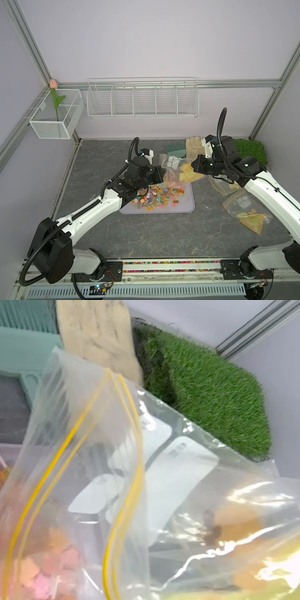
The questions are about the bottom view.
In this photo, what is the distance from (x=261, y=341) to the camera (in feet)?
2.451

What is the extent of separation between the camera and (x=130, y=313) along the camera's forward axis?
0.597m

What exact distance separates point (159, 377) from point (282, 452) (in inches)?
13.61

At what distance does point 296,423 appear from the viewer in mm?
680

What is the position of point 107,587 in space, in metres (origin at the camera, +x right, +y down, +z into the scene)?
(-0.013, 0.041, 0.101)

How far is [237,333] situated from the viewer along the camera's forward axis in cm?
76.0

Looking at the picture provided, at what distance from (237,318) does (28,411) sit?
1.746 ft

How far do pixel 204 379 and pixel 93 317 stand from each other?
19.4 cm

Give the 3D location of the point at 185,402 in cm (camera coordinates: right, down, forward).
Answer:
(5.0, -6.0, 47.6)

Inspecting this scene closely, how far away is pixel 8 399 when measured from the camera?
345mm

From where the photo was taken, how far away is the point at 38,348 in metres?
0.390

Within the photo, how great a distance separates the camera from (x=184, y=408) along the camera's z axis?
46.7 centimetres

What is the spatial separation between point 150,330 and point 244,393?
23.7cm

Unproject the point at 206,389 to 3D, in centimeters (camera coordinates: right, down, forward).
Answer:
(9.0, -8.9, 54.9)

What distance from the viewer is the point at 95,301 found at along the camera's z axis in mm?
491

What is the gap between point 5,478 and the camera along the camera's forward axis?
11.36 inches
